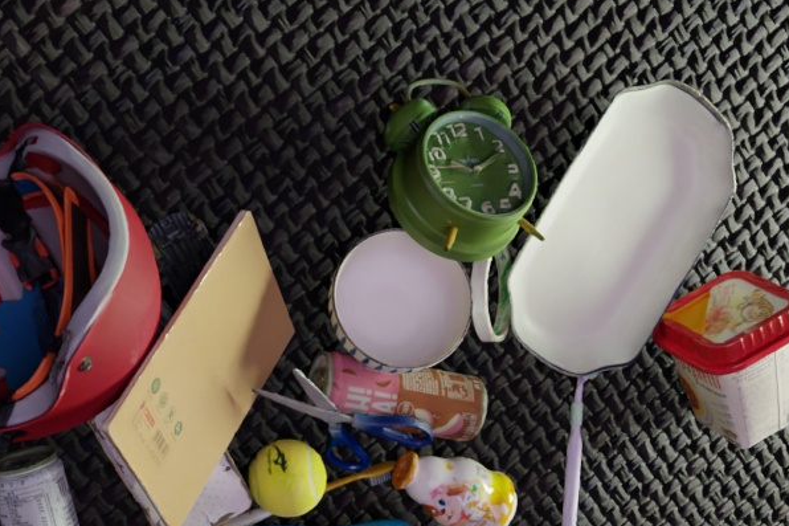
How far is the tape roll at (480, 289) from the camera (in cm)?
102.3
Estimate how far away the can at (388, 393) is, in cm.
102.8
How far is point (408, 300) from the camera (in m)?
0.961
